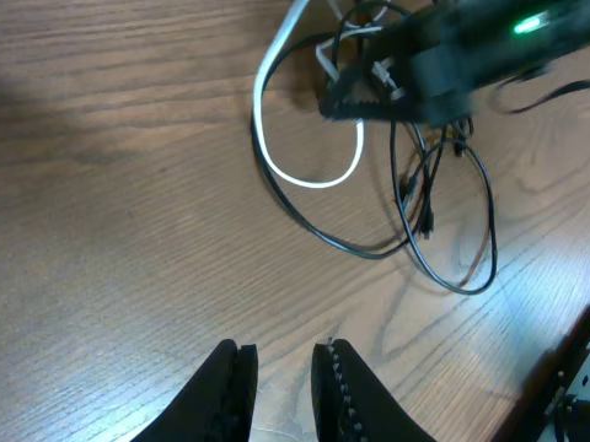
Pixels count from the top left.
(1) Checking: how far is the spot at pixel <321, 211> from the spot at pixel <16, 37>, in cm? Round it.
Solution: 24 centimeters
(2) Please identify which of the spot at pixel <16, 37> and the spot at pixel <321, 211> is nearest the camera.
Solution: the spot at pixel <16, 37>
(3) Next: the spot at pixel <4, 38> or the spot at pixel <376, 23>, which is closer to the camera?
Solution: the spot at pixel <4, 38>
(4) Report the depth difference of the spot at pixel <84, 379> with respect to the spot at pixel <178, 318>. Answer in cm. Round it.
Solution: -3 centimeters
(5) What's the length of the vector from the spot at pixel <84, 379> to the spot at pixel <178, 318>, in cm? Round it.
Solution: 6 centimeters
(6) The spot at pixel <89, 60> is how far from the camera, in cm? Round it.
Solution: 26 centimeters
